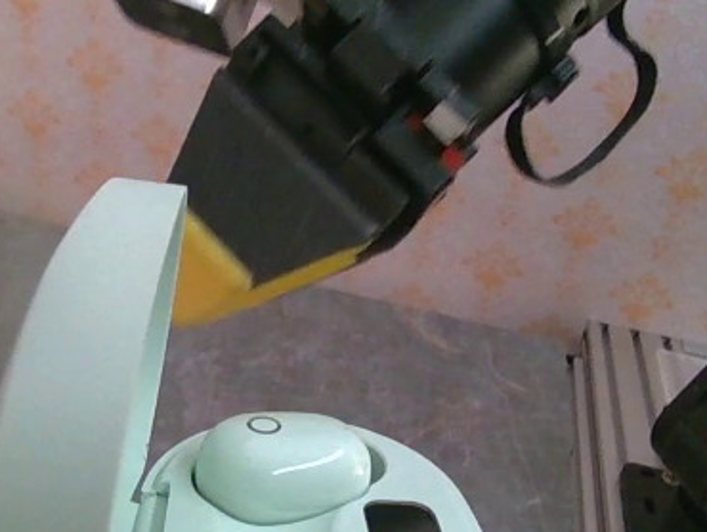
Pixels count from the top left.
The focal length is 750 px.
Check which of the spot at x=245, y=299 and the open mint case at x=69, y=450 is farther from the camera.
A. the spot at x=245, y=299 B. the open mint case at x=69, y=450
A

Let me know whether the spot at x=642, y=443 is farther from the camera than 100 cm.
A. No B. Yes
A

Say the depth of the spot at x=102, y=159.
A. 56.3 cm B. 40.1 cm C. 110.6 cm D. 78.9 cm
D

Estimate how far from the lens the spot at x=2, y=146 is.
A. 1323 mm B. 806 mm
B

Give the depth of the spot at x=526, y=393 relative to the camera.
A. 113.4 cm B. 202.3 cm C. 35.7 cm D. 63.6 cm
D

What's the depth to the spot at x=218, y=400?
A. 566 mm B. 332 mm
A

